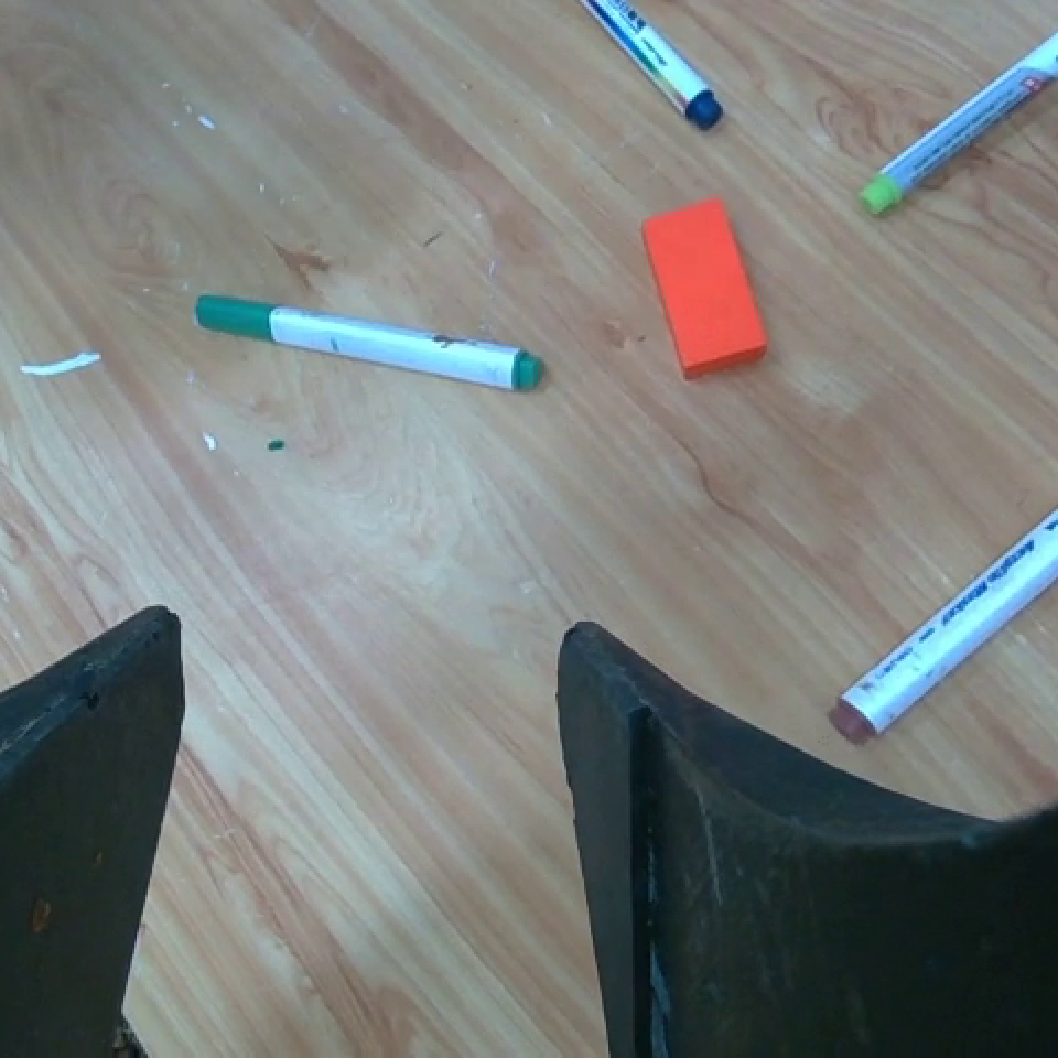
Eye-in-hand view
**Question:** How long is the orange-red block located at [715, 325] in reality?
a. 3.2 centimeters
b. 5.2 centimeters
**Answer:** b. 5.2 centimeters

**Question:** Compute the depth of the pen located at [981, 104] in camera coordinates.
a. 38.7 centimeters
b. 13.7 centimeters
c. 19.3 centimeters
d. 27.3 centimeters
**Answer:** d. 27.3 centimeters

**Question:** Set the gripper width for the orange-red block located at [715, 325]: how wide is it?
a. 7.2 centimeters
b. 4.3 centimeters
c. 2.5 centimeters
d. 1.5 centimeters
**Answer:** c. 2.5 centimeters

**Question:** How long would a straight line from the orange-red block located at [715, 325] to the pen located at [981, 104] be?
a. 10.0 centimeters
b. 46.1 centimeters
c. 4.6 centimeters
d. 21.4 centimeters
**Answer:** a. 10.0 centimeters

